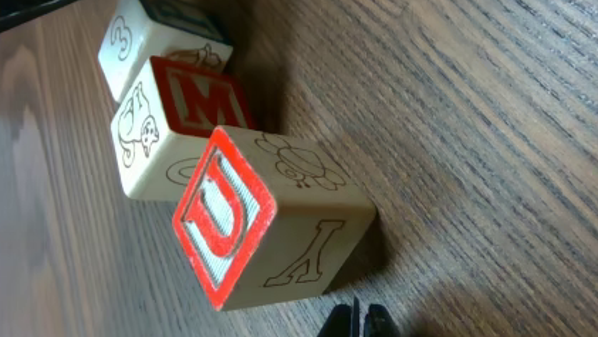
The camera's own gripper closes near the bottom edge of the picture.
Is the cat cube at (274, 214) to the gripper's left or to its right?
(a) left
(b) right
Answer:
a
What's the z-distance of the cat cube at (274, 214) from the camera?
(a) 3.0 centimeters
(b) 5.1 centimeters
(c) 8.7 centimeters
(d) 1.7 centimeters
Answer:
c
Say whether I should move up or down, in my camera's view, to point at the cat cube at (274, 214).
(a) down
(b) up
Answer:
b
